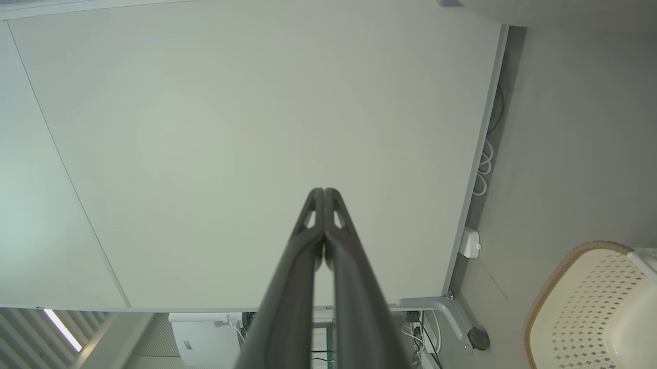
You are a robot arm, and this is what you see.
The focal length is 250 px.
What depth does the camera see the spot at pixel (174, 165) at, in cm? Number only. 68.5
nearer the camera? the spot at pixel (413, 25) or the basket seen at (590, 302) basket seen at (590, 302)
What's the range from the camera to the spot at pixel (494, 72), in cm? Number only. 60.5
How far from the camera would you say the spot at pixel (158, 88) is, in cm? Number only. 59.9
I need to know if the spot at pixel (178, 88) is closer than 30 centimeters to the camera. no
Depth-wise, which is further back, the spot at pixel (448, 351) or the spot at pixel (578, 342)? spot at pixel (448, 351)
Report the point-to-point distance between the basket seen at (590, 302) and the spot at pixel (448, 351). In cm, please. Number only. 83.8
